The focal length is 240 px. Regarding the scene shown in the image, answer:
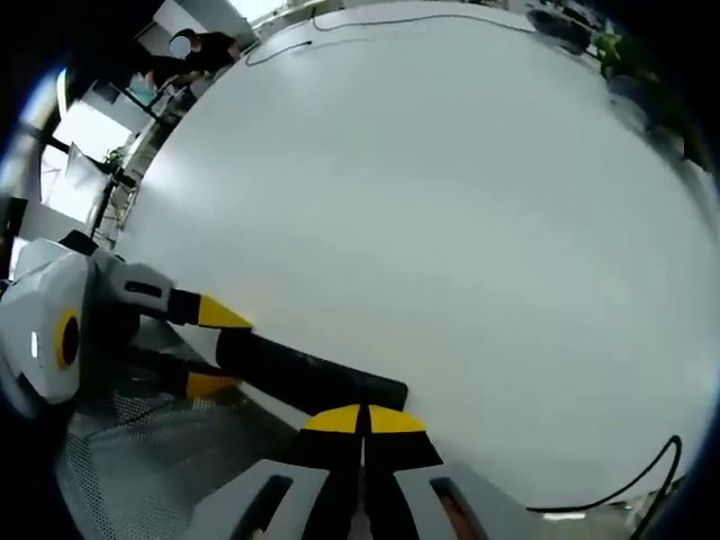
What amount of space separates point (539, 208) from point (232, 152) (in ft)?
1.13

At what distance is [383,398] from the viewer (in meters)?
0.12

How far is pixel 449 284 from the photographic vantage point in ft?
0.44

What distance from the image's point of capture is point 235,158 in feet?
0.78

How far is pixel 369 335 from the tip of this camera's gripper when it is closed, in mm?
33

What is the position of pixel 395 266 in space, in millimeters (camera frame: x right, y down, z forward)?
(22, -16, 147)

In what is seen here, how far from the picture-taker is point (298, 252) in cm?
17.1

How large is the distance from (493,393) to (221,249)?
0.827 ft

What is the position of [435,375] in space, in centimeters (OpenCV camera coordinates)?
(4.3, 4.8, 12.6)

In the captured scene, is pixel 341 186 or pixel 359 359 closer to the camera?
pixel 359 359

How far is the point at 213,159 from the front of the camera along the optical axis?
0.26 m

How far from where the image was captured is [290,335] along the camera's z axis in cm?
15.9

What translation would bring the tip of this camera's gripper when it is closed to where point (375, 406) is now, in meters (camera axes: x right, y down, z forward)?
(-0.004, 0.000, -0.023)

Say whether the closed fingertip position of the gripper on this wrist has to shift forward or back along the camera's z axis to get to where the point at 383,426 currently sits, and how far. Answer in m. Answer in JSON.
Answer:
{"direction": "back", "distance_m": 0.046}

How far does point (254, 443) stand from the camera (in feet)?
0.46

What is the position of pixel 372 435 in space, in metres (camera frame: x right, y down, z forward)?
(0.004, 0.053, 0.075)

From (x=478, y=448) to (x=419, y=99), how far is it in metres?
0.29

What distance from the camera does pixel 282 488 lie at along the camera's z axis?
0.05 m

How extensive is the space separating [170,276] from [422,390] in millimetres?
305

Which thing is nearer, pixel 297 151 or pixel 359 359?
pixel 359 359

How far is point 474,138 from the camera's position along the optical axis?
14.7cm

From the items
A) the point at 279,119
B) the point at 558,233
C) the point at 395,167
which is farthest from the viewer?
the point at 279,119

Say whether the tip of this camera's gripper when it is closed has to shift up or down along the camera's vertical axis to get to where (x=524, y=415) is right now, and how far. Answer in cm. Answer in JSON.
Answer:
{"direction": "down", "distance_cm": 1.9}

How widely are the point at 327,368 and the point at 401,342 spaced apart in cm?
4.6

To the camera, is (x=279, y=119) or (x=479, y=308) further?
(x=279, y=119)

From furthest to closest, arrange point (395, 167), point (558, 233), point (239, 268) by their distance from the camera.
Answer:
point (239, 268)
point (395, 167)
point (558, 233)

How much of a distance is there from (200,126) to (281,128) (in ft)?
1.10
